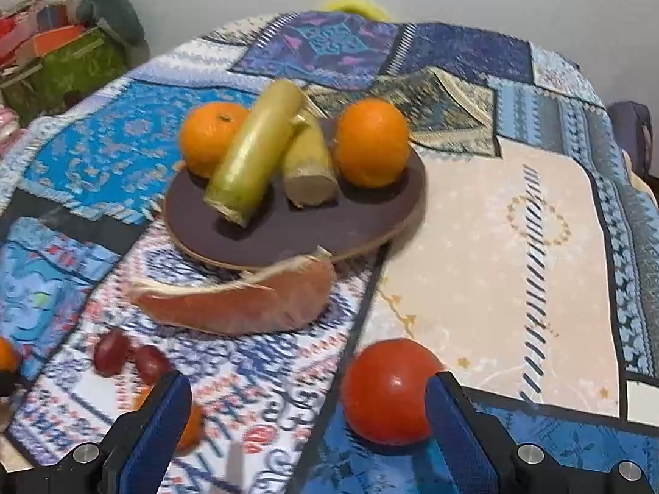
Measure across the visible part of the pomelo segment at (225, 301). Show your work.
Physical size ≈ 10.1 cm
Edges: (145, 314), (333, 285)
Size in pixels = √((333 − 145)² + (314 − 285)²) = 190 px
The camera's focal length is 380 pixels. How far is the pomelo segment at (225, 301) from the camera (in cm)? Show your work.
Depth = focal length × physical size / size in pixels = 380 × 10.1 / 190 = 20.2 cm
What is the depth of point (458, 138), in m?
0.330
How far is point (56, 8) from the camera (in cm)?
94.1
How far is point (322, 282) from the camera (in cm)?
18.7
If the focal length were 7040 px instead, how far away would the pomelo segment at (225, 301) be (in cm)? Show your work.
Depth = focal length × physical size / size in pixels = 7040 × 10.1 / 190 = 374.2 cm
